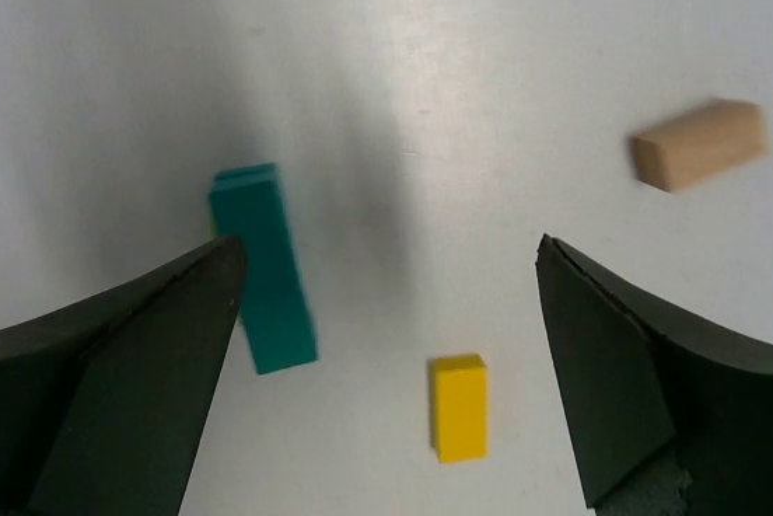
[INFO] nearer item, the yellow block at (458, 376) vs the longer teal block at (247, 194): longer teal block
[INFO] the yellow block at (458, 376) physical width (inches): 1
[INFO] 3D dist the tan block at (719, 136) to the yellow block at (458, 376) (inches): 6
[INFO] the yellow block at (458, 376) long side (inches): 2
